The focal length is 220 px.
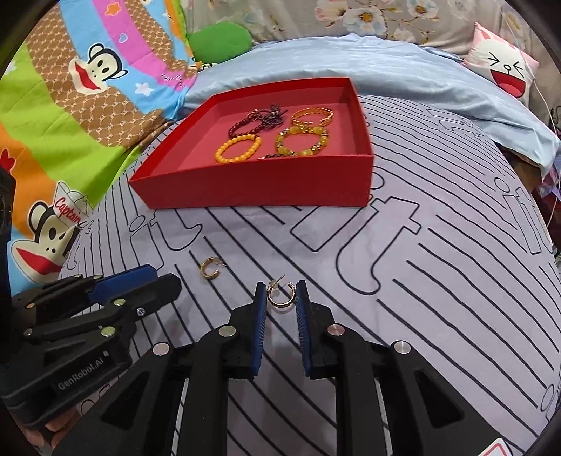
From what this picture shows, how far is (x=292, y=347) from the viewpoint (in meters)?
0.121

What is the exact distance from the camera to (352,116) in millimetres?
241

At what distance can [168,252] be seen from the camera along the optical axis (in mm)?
185

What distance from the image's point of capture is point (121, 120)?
371 millimetres

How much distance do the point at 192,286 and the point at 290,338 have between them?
87mm

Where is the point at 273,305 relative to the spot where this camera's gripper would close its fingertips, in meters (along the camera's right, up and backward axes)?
(-0.006, -0.010, -0.010)

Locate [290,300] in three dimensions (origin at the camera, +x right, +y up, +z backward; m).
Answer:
(0.006, -0.042, -0.138)

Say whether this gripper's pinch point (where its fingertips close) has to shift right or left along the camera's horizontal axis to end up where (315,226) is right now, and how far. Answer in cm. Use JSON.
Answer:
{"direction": "right", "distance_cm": 2.5}

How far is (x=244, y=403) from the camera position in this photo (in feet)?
0.339

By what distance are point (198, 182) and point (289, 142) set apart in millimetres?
126

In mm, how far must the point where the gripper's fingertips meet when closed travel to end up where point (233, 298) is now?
41

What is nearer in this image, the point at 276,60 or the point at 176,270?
the point at 176,270

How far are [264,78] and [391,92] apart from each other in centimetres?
28.3

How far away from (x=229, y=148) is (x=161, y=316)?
219 mm

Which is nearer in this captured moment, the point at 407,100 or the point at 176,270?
the point at 176,270

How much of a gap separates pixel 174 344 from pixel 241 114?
1.180 feet

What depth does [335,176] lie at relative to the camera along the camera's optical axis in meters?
0.146

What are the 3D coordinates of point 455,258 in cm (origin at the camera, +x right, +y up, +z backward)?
(13.1, -1.7, -12.4)

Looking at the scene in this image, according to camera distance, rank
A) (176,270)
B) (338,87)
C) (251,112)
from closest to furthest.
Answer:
(176,270), (338,87), (251,112)

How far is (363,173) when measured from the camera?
138 mm

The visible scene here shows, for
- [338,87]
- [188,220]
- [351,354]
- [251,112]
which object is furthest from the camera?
[251,112]

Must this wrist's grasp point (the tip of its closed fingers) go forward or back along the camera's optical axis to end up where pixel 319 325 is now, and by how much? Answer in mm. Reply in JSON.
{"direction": "back", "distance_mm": 45}

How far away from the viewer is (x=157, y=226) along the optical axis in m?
0.210

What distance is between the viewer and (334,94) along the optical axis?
28.6cm

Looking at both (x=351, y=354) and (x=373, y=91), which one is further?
(x=373, y=91)

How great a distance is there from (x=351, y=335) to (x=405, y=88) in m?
0.492

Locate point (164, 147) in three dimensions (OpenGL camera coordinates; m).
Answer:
(-0.153, 0.117, -0.238)
